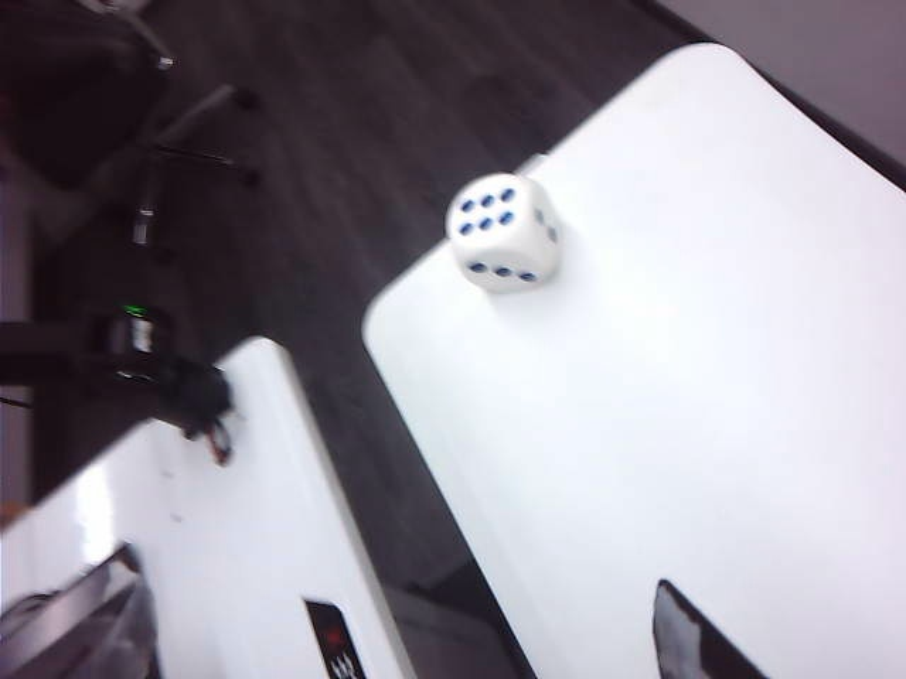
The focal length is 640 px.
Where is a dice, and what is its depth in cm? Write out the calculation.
Pixel: (501, 219)
Edges: (485, 177), (522, 289)
Apparent size = sqrt((522 - 485)**2 + (289 - 177)**2) = 118 px
Real size ~ 10.9 cm
Depth = focal length * real size / apparent size = 640 * 10.9 / 118 = 59.1 cm
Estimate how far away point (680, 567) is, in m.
0.47
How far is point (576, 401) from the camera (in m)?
0.55
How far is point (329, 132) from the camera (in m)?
2.18
